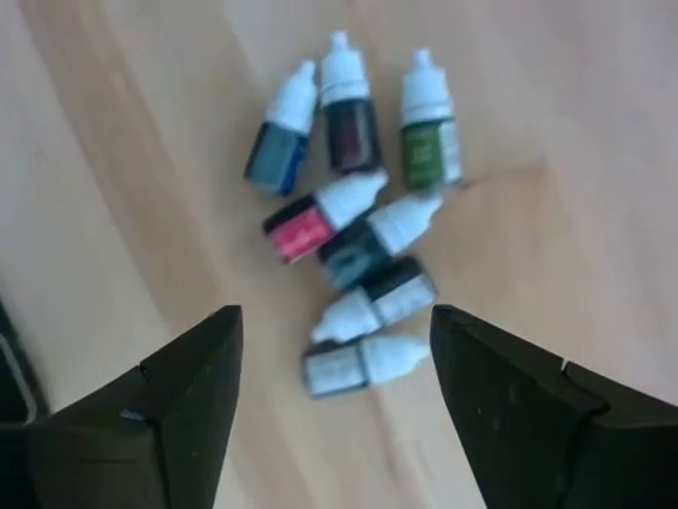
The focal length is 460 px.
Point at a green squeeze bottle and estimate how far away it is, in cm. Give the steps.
Position in the image: (432, 167)
Opposite edges: (422, 48), (433, 188)
Size in pixels = √((433 - 422)² + (188 - 48)²) = 140 px
Real size ≈ 4.9 cm
Depth = focal length · real size / size in pixels = 460 · 4.9 / 140 = 16.1 cm
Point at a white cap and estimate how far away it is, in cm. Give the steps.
Position in the image: (343, 77)
Opposite edges: (321, 68), (363, 68)
Size in pixels = 363 - 321 = 42 px
Real size ≈ 1.5 cm
Depth = focal length · real size / size in pixels = 460 · 1.5 / 42 = 16.4 cm
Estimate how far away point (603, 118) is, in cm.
16.4
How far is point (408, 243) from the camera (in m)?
0.16
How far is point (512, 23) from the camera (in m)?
0.16
